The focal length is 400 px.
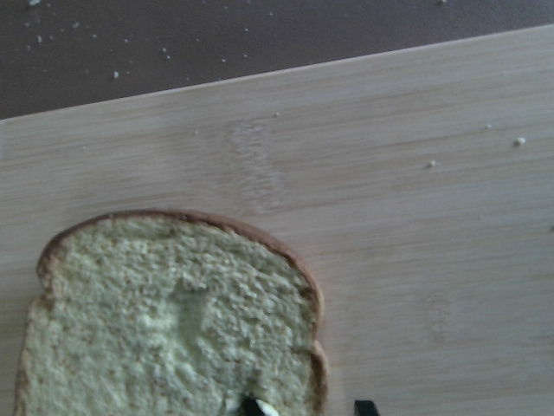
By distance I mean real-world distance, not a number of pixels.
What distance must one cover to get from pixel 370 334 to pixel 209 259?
0.220 feet

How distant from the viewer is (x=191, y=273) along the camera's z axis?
142 millimetres

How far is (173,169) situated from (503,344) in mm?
141

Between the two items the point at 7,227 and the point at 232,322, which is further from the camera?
the point at 7,227

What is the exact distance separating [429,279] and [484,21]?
0.11 metres

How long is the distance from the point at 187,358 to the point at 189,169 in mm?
70

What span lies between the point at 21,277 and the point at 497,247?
0.19m

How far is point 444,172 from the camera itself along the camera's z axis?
0.15 m

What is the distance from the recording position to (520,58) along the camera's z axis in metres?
0.15

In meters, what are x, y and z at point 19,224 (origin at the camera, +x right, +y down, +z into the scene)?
(-0.106, 0.007, 0.164)

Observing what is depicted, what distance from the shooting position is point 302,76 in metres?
0.15

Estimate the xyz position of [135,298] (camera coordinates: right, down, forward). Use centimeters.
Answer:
(-5.1, 3.3, 14.3)

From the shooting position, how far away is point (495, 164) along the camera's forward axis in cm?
14.8

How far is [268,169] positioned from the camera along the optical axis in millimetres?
155

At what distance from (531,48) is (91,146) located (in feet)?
0.56

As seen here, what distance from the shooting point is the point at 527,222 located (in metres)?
0.15

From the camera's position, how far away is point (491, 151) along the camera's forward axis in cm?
14.8

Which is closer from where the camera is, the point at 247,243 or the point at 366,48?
the point at 247,243

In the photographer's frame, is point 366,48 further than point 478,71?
Yes

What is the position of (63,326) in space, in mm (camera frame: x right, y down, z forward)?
(-78, 43, 145)

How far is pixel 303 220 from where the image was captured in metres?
0.15
